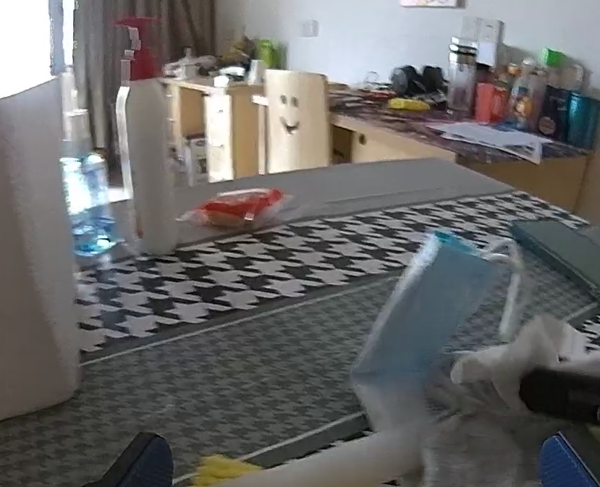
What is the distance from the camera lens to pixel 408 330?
204 mm

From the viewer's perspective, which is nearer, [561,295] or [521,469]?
[521,469]

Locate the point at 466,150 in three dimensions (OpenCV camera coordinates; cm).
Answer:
(30.2, -18.0, 77.7)

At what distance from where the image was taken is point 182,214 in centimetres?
45.2

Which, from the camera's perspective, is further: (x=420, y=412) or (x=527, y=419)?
(x=420, y=412)

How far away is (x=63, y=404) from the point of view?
0.684 ft

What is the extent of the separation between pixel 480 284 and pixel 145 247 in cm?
27.4

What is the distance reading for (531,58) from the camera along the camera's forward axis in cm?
112.3

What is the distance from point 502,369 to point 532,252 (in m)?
0.27

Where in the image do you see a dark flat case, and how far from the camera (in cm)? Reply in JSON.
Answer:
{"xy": [582, 264], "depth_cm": 33.2}

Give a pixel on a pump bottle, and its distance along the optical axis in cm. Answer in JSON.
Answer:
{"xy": [145, 162], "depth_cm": 33.4}

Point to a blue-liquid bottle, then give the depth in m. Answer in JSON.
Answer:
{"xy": [87, 205], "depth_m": 0.355}

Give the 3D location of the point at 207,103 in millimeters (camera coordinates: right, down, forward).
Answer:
(-448, -672, 2028)

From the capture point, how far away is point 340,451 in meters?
0.16

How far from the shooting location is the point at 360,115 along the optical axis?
3.495 ft

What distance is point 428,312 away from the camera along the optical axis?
0.20m

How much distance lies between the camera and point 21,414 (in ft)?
0.65

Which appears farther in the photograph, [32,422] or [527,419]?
[32,422]

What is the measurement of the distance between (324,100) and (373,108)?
0.17 metres

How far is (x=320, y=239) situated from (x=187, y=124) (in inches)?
93.72
